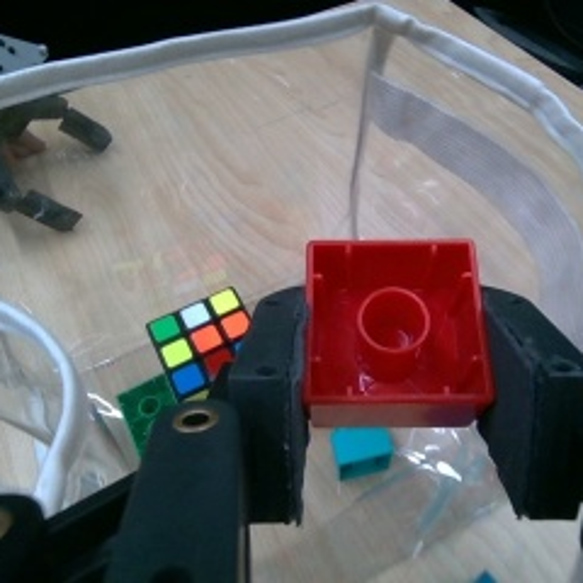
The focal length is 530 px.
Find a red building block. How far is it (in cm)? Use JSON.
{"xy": [414, 312], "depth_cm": 10.2}
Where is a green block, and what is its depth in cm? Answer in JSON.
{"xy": [146, 399], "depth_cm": 31.0}
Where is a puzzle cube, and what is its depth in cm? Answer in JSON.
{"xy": [195, 334], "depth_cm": 29.8}
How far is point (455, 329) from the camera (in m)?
0.107
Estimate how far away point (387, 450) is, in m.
0.287
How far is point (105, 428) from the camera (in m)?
0.323
